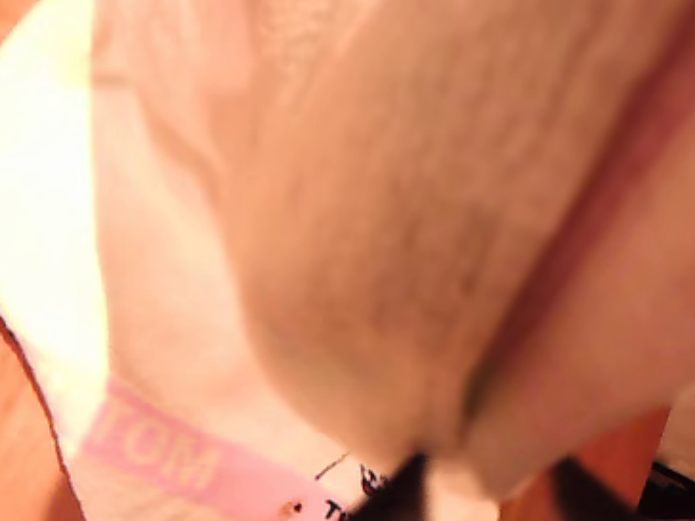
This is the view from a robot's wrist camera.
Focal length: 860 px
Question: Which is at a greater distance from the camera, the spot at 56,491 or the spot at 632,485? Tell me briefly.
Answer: The spot at 632,485, by depth.

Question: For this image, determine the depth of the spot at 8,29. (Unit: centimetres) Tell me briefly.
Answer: Around 32.0 centimeters.

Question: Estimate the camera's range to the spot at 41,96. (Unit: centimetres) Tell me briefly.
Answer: Approximately 31.4 centimeters.

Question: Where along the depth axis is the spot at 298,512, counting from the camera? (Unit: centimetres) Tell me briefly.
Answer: The spot at 298,512 sits about 30.6 centimeters away.

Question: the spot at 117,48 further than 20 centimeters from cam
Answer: yep

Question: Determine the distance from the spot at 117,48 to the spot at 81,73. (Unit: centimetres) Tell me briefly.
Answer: approx 1.5 centimeters

